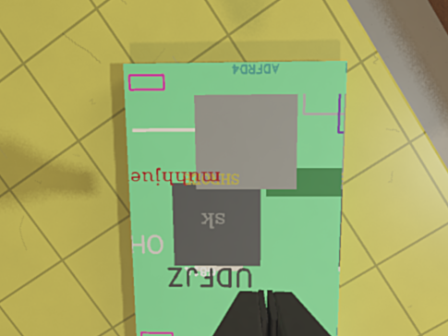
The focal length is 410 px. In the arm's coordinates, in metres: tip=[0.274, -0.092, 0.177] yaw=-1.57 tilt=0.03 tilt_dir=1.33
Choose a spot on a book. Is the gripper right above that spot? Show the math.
Book: pixel (232, 193)
Where the gripper would land: (258, 209)
Gap right in the picture ~ -0.015 m
Gap up in the picture ~ 0.010 m
Picture right, in the arm's axes = (cos(yaw), sin(yaw)) = (cos(-1.57), sin(-1.57)) = (0.001, -1.000)
Picture up, in the arm's axes = (-sin(yaw), cos(yaw)) = (1.000, 0.001)
Move = gap right * picture right + gap up * picture up = -0.015 * (0.001, -1.000) + 0.010 * (1.000, 0.001) = (0.010, 0.015) m
Target = tip + move = (0.274, -0.092) + (0.010, 0.015) = (0.284, -0.077) m
Length of the move = sqrt(0.010**2 + 0.015**2) = 0.018 m
Lined up (within 0.02 m)? 0.018 < 0.02, so yes
